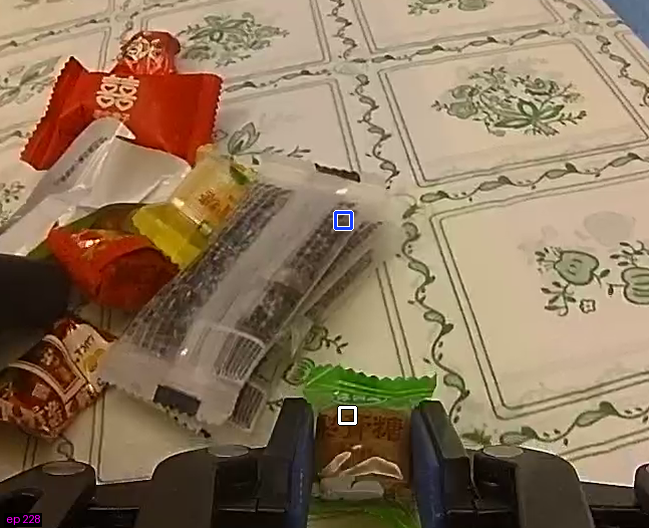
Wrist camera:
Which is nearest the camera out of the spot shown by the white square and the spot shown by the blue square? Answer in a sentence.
Depth-wise, of the spot shown by the white square and the spot shown by the blue square, the nearer is the spot shown by the white square.

